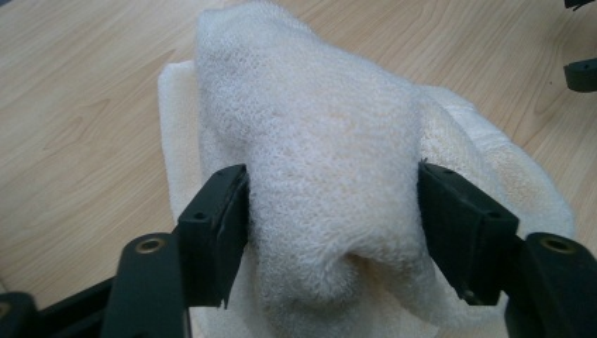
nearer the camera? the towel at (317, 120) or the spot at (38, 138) Closer: the towel at (317, 120)
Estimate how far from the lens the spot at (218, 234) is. I'd say 0.070 meters.
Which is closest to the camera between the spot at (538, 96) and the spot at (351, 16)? The spot at (538, 96) is nearer the lens.
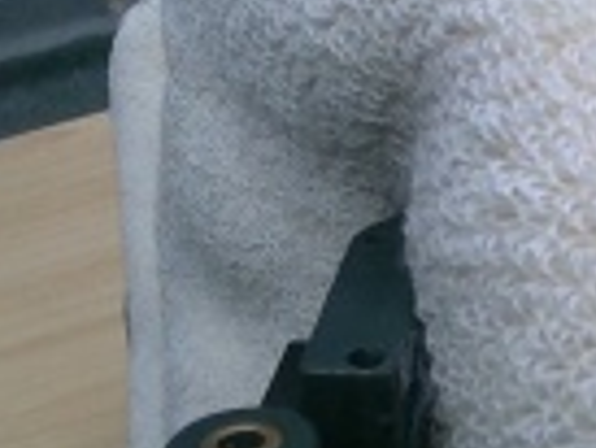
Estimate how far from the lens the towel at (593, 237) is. I'd say 0.075 meters.
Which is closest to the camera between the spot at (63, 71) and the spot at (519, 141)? The spot at (519, 141) is nearer the lens.
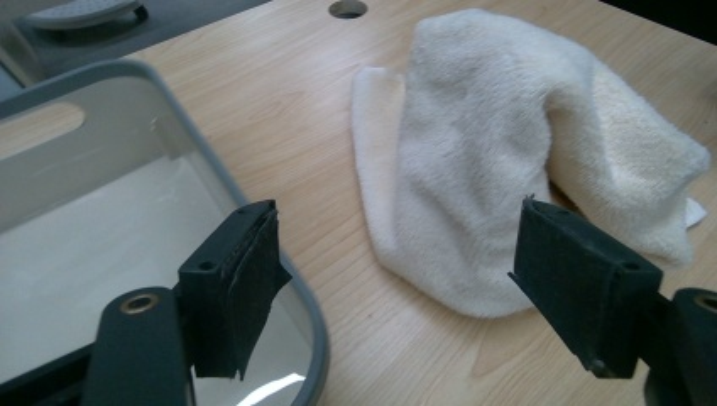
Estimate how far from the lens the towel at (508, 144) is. I'd say 0.183 meters.
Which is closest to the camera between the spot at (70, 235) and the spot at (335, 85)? The spot at (70, 235) is nearer the lens.
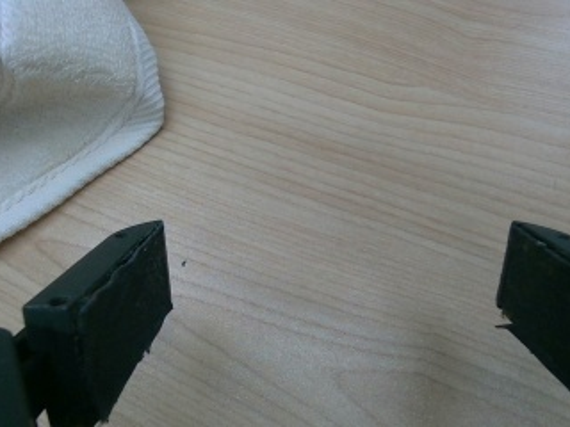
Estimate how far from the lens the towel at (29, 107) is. I'd say 0.144 meters.
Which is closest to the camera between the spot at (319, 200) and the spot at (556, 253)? The spot at (556, 253) is nearer the lens.
